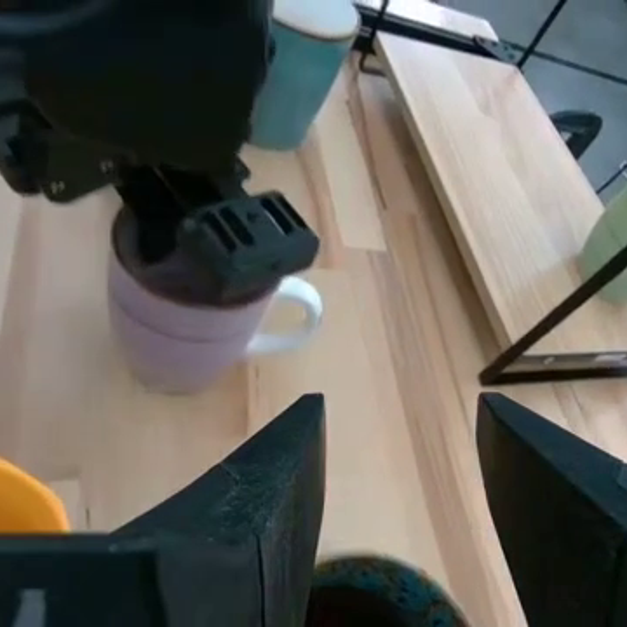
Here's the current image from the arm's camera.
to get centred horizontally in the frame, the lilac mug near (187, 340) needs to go right.
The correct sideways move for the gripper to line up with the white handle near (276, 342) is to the left.
